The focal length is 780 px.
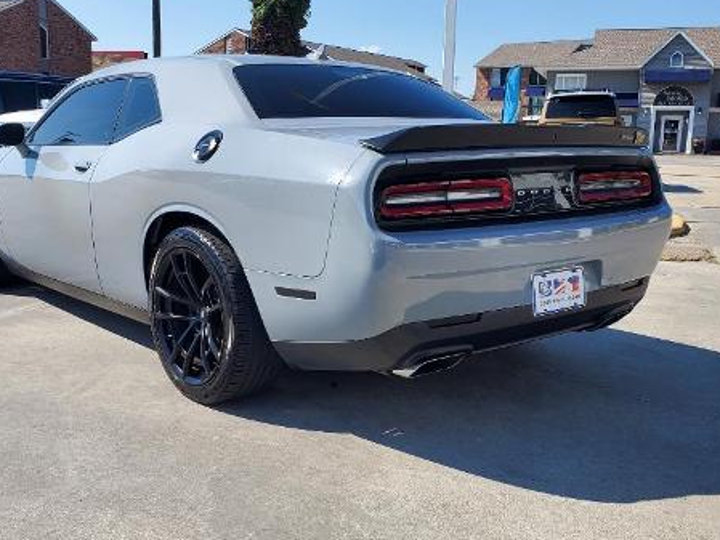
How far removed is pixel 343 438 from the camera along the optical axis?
10.1 ft

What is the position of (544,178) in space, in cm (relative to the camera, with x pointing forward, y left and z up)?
(304, -71, 35)

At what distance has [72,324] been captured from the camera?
4568 millimetres

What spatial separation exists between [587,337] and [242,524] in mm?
2792

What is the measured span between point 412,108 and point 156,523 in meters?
2.35

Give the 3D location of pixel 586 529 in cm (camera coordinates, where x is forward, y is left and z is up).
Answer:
(242, -69, -79)

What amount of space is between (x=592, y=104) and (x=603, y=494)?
1435 cm

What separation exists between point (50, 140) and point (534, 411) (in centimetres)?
300

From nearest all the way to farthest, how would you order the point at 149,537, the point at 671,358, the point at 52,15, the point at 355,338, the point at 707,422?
the point at 149,537 < the point at 355,338 < the point at 707,422 < the point at 671,358 < the point at 52,15

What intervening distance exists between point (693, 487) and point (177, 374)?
2.08m

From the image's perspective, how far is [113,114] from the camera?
13.0ft

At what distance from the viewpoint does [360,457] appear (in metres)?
2.90

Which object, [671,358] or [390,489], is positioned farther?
[671,358]

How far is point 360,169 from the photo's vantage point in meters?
2.60

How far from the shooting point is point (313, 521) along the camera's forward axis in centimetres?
243

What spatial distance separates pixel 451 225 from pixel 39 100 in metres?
9.66

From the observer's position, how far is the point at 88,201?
3817 millimetres

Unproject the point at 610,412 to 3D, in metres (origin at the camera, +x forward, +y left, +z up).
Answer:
(3.40, -1.07, -0.61)

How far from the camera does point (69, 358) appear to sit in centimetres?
394

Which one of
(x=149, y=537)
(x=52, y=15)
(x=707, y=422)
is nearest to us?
(x=149, y=537)

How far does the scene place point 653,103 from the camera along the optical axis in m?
48.5

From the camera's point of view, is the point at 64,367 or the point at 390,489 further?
the point at 64,367
